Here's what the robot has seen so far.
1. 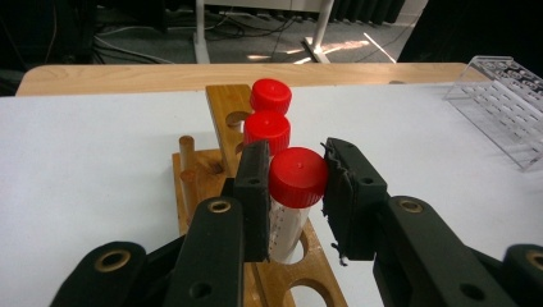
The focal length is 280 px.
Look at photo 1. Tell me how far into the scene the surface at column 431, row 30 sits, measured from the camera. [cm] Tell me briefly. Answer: Looks like 135.0 centimetres.
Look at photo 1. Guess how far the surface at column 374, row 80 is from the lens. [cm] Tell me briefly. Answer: Approximately 48.7 centimetres.
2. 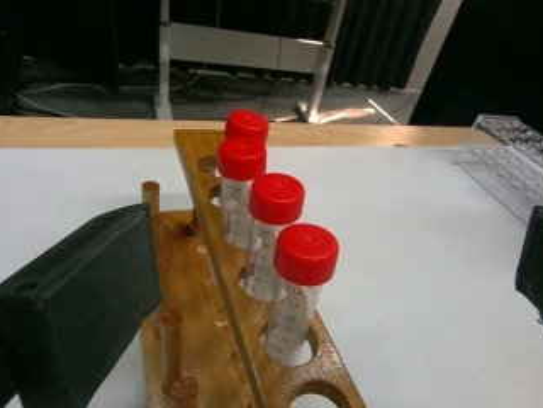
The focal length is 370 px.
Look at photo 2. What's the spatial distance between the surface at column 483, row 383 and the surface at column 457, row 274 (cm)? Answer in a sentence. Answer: They're about 10.3 centimetres apart.
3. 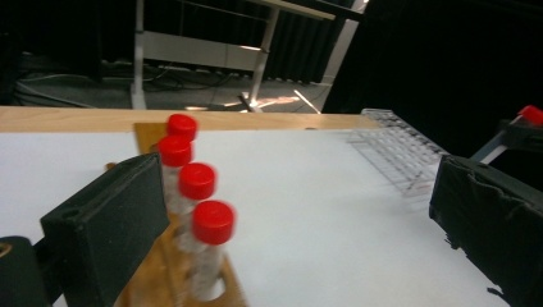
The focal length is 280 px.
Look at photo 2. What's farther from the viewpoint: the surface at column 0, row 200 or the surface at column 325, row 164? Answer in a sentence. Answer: The surface at column 325, row 164 is deeper.
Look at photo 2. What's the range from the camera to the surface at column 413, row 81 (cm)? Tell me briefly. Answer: Maybe 269.5 centimetres.
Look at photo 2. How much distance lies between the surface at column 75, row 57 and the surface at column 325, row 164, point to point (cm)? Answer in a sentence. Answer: It comes to 154.2 centimetres.
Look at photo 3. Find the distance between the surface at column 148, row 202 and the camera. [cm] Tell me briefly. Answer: Close to 7.8 centimetres.
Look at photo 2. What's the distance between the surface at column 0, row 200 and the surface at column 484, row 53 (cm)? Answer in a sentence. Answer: They're about 155.2 centimetres apart.
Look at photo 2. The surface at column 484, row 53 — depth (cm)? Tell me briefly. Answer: 132.7 centimetres or so.
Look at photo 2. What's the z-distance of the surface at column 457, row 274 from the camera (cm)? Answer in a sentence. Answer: The surface at column 457, row 274 sits about 31.8 centimetres away.
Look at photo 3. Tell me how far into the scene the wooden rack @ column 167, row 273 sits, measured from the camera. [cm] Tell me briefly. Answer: Close to 15.2 centimetres.
